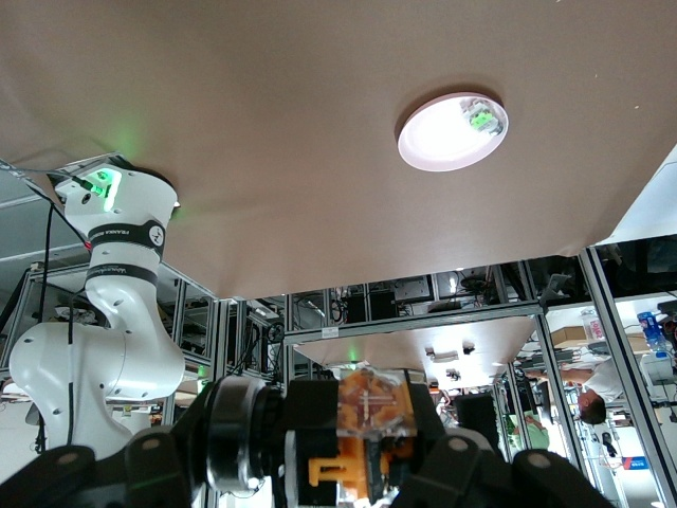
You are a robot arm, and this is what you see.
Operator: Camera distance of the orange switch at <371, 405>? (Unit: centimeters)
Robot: ~12.7 centimeters
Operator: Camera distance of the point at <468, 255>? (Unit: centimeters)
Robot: ~118.0 centimeters
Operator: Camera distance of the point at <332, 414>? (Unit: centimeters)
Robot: ~12.2 centimeters
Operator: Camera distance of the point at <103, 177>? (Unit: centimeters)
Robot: ~72.3 centimeters
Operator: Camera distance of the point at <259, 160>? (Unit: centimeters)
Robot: ~74.5 centimeters
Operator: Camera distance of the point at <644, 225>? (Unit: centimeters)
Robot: ~110.4 centimeters
